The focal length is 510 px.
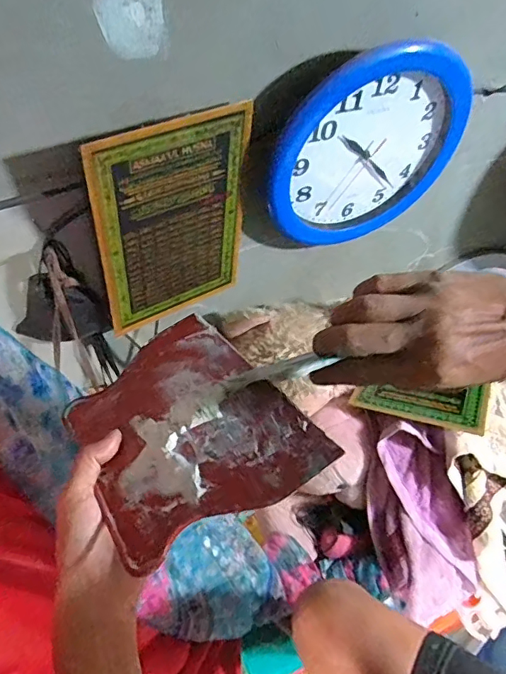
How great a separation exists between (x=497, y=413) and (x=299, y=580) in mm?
413

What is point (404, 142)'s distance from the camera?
69.4 cm

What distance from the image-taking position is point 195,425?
36.0 cm

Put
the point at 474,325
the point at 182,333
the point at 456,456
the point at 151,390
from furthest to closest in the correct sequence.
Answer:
the point at 456,456, the point at 182,333, the point at 151,390, the point at 474,325

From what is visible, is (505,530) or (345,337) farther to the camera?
(505,530)

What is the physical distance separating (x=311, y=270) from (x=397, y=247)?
0.17 m

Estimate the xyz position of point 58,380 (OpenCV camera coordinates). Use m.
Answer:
(-0.204, 0.046, 0.534)

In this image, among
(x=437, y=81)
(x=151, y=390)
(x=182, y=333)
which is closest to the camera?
(x=151, y=390)

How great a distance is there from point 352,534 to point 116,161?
2.236ft

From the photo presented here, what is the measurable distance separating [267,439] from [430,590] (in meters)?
0.65

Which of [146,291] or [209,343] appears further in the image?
[146,291]

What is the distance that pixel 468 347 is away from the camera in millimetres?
280

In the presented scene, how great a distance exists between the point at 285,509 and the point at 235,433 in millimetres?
592

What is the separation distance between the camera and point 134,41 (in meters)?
0.48

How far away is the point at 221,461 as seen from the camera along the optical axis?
0.33 m

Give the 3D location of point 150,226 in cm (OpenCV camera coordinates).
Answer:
(-12.1, -13.0, 60.2)

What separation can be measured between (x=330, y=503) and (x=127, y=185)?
0.61m

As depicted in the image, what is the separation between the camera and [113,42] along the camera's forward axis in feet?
1.56

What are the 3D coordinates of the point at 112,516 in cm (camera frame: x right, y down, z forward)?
(-9.0, 11.5, 32.9)

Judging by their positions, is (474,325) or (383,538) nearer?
(474,325)

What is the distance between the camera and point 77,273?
0.64 meters

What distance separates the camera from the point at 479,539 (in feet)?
2.67

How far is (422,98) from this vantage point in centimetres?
63.6
